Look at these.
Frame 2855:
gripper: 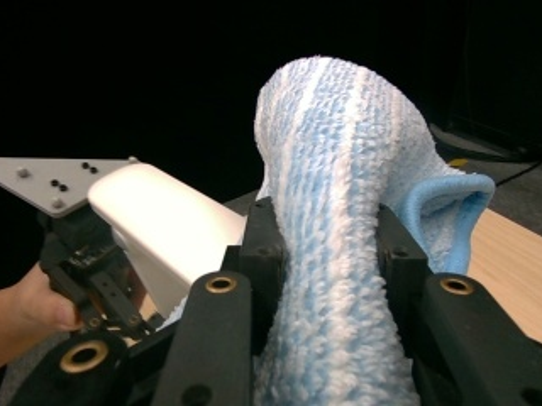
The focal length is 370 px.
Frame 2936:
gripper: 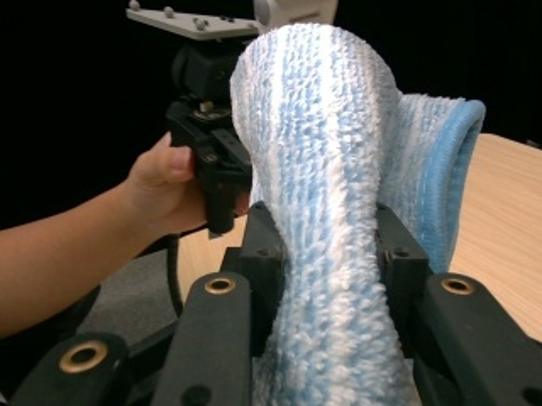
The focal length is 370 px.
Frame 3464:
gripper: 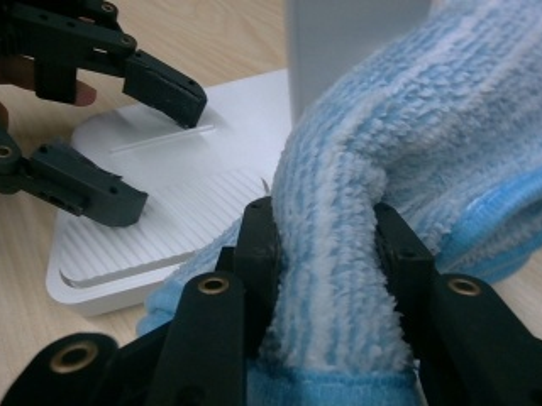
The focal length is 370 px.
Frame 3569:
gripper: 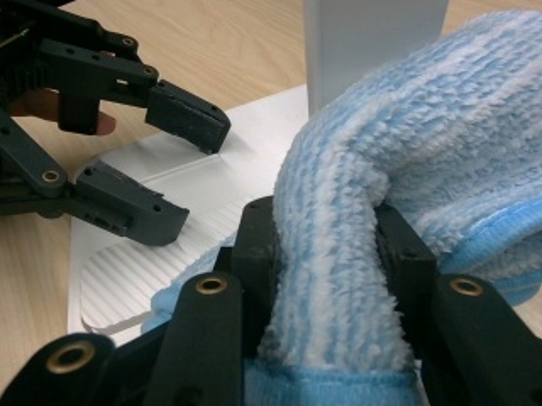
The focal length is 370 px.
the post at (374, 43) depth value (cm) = 9.6
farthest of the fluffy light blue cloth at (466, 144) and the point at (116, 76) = point at (116, 76)
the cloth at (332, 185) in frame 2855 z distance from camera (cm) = 8.6
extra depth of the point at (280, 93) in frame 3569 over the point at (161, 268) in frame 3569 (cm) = 7.1
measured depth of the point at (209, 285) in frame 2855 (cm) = 7.1
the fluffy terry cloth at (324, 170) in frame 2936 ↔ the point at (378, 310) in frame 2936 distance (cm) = 3.4
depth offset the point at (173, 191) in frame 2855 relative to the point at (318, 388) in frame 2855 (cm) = 12.2
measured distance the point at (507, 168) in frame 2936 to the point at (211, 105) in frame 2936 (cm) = 50.0
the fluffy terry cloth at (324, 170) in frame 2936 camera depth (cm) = 8.7
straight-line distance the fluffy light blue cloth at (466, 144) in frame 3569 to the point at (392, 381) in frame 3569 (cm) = 5.4
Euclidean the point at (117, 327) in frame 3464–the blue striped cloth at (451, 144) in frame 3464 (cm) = 14.2
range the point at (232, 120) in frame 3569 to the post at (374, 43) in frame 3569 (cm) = 13.1
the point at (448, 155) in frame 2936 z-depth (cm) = 12.0
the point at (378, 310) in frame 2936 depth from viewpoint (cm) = 7.3
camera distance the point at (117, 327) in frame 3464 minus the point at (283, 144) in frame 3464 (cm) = -3.3
